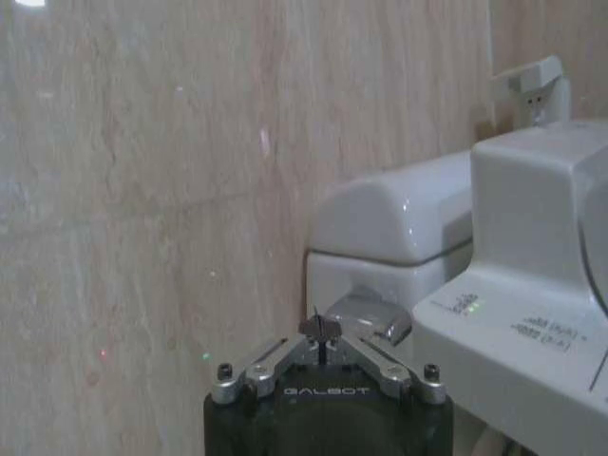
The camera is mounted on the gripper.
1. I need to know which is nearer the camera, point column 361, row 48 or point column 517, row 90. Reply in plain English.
When point column 361, row 48 and point column 517, row 90 are compared by distance to the camera, the closer is point column 361, row 48.
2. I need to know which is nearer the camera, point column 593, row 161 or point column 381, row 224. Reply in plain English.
When point column 593, row 161 and point column 381, row 224 are compared by distance to the camera, the closer is point column 593, row 161.
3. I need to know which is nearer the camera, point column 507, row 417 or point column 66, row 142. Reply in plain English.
When point column 507, row 417 and point column 66, row 142 are compared by distance to the camera, the closer is point column 507, row 417.
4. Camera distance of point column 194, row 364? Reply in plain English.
The scene depth at point column 194, row 364 is 34.3cm.
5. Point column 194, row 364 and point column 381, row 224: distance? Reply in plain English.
Point column 194, row 364 and point column 381, row 224 sit about 23.7cm from each other.
